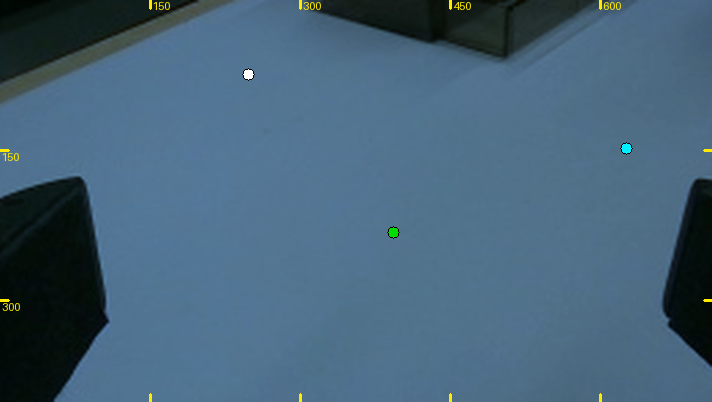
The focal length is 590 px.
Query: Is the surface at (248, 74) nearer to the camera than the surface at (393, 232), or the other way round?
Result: Going with the surface at (393, 232).
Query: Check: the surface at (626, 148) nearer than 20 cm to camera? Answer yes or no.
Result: no
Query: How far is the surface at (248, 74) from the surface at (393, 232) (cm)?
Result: I'd say 19.9 cm.
